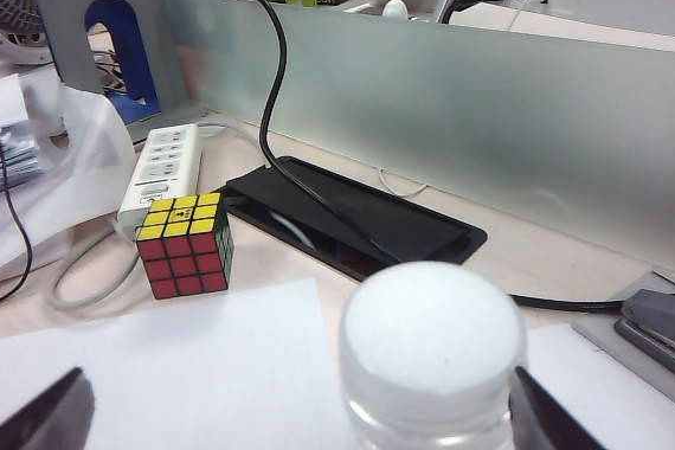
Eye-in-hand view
The stapler at x=674, y=328 sits 31 centimeters from the gripper's fingertips.
Relative to the gripper, the colored puzzle cube is on the left.
Counting only the direction the gripper points, the colored puzzle cube is ahead of the jaw tips by 25 centimeters.
